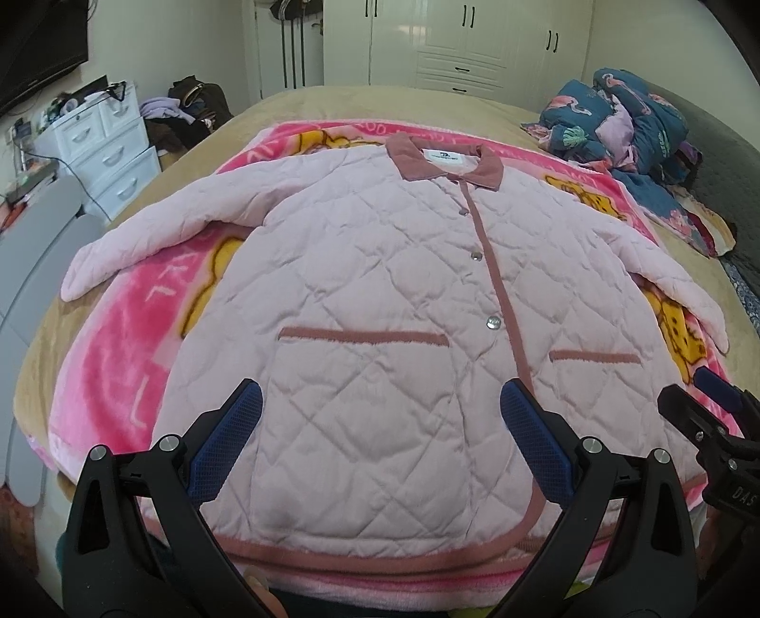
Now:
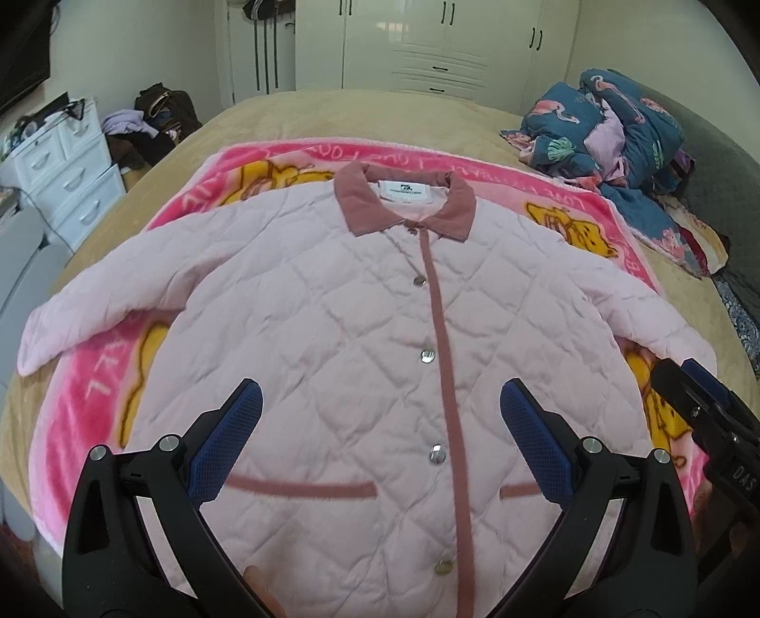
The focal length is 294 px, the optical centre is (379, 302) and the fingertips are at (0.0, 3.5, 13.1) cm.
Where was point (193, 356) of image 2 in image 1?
[276, 249]
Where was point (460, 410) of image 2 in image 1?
[507, 293]
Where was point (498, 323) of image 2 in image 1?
[529, 243]
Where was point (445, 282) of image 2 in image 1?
[484, 214]
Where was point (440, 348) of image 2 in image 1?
[486, 253]
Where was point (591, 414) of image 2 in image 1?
[614, 312]
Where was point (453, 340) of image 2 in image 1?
[496, 249]
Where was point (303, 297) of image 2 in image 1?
[371, 215]
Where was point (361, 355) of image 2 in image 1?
[424, 250]
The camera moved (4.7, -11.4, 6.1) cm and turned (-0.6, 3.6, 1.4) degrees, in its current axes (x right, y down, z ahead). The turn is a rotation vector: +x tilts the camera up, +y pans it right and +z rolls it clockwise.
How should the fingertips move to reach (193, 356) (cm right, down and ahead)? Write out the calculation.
In image 1: (276, 249)
Lens distortion: too large to triangulate
Estimated depth ≈ 24.4 cm
Right of the camera ≈ -18.5 cm
Down from the camera ≈ 5.4 cm
From the fingertips = (right, down, depth) - fingertips = (-18.5, 5.4, 24.4) - (0.0, 3.5, 13.1) = (-18.5, 1.9, 11.3) cm
Would the fingertips close on that exact spot? no
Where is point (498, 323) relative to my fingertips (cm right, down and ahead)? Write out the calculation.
In image 1: (529, 243)
Lens distortion: too large to triangulate
Estimated depth ≈ 31.2 cm
Right of the camera ≈ 13.4 cm
Down from the camera ≈ 2.4 cm
From the fingertips = (right, down, depth) - fingertips = (13.4, 2.4, 31.2) - (0.0, 3.5, 13.1) = (13.4, -1.1, 18.1) cm
Would the fingertips close on that exact spot? no
